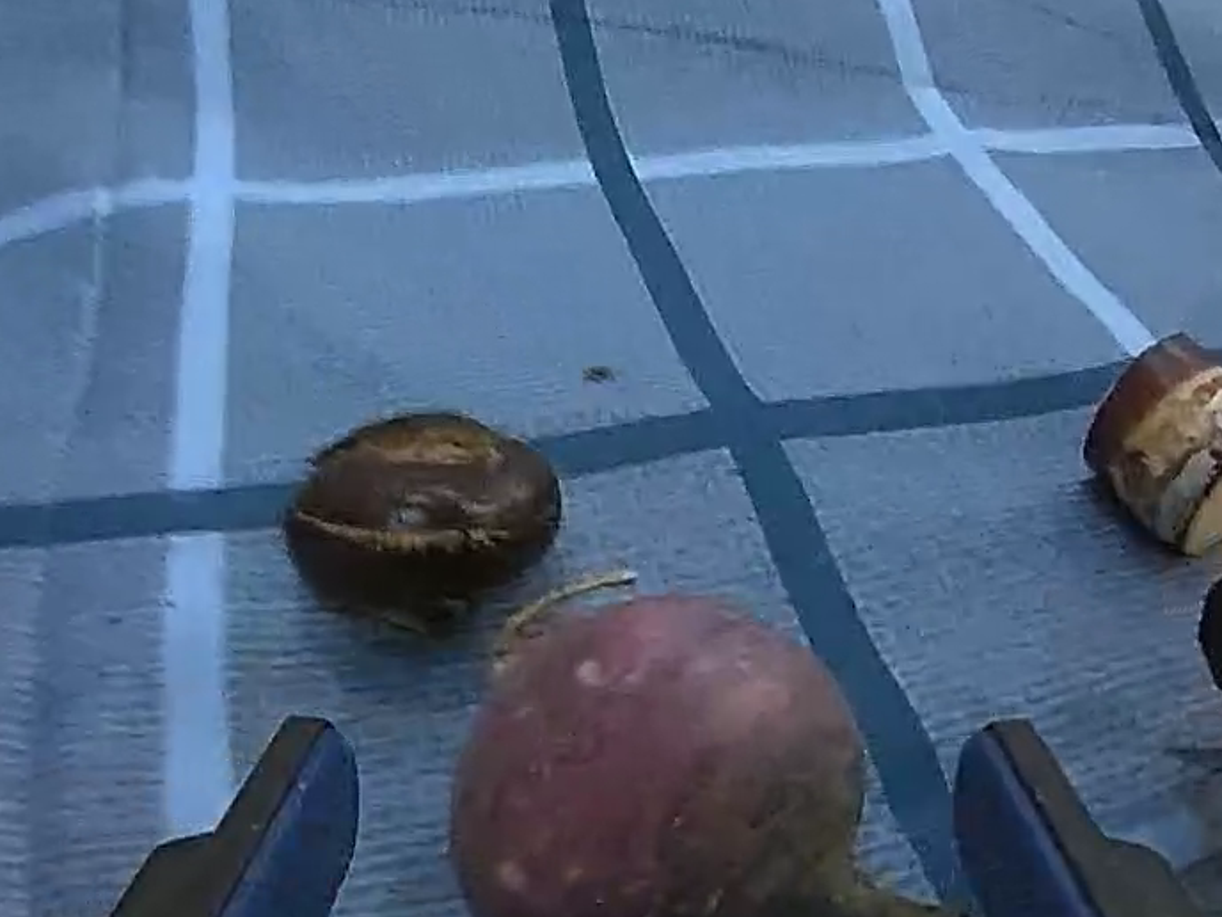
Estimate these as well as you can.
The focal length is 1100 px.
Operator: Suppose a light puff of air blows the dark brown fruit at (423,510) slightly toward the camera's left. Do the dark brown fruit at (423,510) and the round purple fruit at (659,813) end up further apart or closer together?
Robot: Further apart
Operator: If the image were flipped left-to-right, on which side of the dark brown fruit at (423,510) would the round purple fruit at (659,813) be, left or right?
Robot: Left
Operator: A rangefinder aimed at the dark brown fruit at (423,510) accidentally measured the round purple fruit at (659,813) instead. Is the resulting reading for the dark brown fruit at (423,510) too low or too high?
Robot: Too low
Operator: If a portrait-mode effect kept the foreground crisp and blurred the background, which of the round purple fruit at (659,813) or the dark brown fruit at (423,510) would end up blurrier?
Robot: The dark brown fruit
